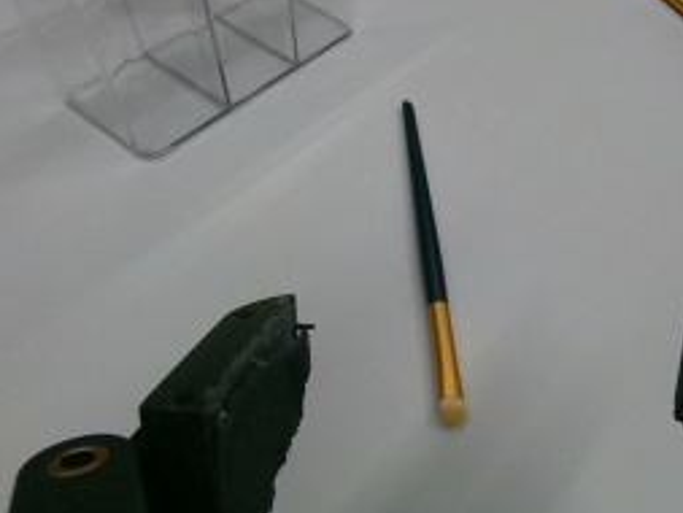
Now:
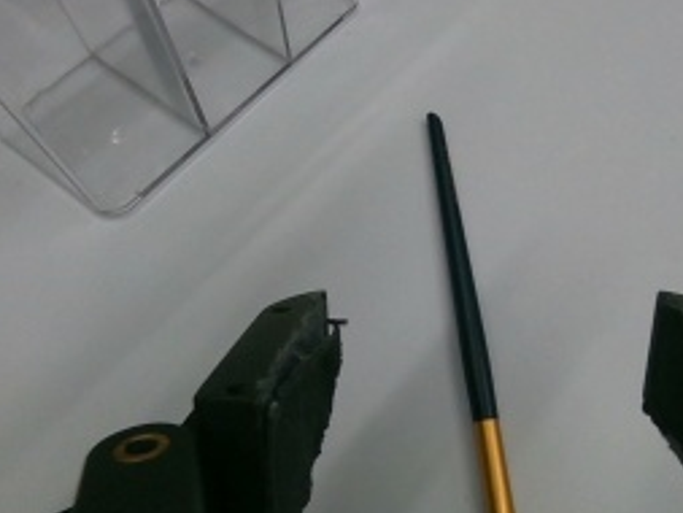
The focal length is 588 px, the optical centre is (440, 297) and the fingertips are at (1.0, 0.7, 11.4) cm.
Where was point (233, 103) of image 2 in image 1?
[250, 89]
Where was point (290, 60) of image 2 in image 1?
[297, 64]
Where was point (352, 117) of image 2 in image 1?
[343, 104]
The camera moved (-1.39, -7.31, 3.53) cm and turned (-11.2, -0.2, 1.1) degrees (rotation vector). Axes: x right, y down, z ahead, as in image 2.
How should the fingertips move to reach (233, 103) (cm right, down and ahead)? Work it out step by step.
Same point in image 1: (250, 89)
Lens distortion: small
With the camera's turn undone = (250, 89) rotated by (11.2, 0.2, -1.1) degrees = (229, -47)
Disparity in y = -47 - 103 = -150 px
Pixels from centre = -47 - 297 = -344 px
Depth = (focal length * move down - pixels from centre * move ahead) / disparity = (588 * (-7.31) - (-344) * 3.53) / (-150) = (-4298.28 - (-1214.32)) / (-150) = -3083.96 / (-150) = 20.6 cm
Right of the camera = (x - centre x) * depth / focal length = (233 - 440) * 20.6 / 588 = -7.3 cm
Down from the camera = (y - centre y) * depth / focal length = (103 - 297) * 20.6 / 588 = -6.8 cm
Offset = (right, down, depth) - fingertips = (-7.3, -6.8, 20.6) - (1.0, 0.7, 11.4) = (-8.3, -7.5, 9.2) cm
Is that point where the fingertips would close? no
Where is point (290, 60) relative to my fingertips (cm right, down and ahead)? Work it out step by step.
Same point in image 1: (297, 64)
Lens distortion: small
With the camera's turn undone = (297, 64) rotated by (11.2, 0.2, -1.1) degrees = (278, -79)
Disparity in y = -79 - 60 = -139 px
Pixels from centre = -79 - 297 = -376 px
Depth = (focal length * move down - pixels from centre * move ahead) / disparity = (588 * (-7.31) - (-376) * 3.53) / (-139) = (-4298.28 - (-1327.28)) / (-139) = -2971 / (-139) = 21.4 cm
Right of the camera = (x - centre x) * depth / focal length = (290 - 440) * 21.4 / 588 = -5.5 cm
Down from the camera = (y - centre y) * depth / focal length = (60 - 297) * 21.4 / 588 = -8.6 cm
Offset = (right, down, depth) - fingertips = (-5.5, -8.6, 21.4) - (1.0, 0.7, 11.4) = (-6.5, -9.3, 10.0) cm
Is that point where the fingertips would close? no
